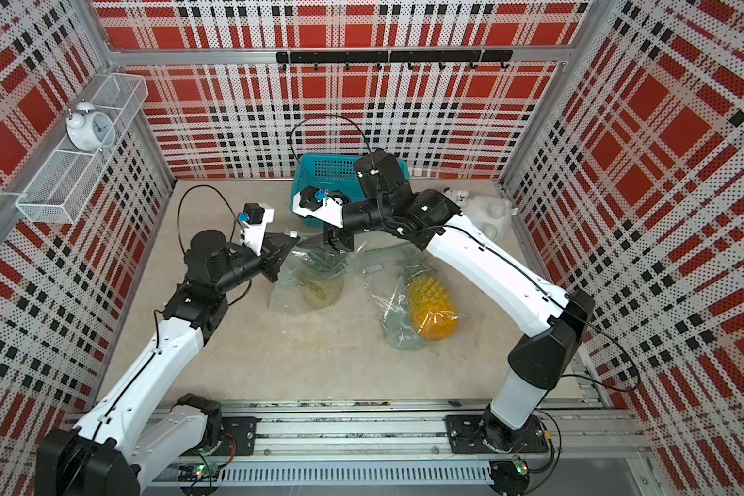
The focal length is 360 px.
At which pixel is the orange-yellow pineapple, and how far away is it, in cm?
(434, 307), 82.6 cm
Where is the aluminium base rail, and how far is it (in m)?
(353, 448), 0.741 m
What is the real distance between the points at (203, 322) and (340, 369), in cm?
41.7
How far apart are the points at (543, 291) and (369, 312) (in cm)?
52.7
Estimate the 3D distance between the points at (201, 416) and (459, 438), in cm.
51.2
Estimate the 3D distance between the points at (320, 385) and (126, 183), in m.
0.771
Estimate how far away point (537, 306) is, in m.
0.445
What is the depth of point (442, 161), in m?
1.244
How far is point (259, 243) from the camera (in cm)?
64.3
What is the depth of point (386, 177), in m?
0.534
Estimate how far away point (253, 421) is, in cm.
76.4
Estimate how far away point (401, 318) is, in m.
0.916
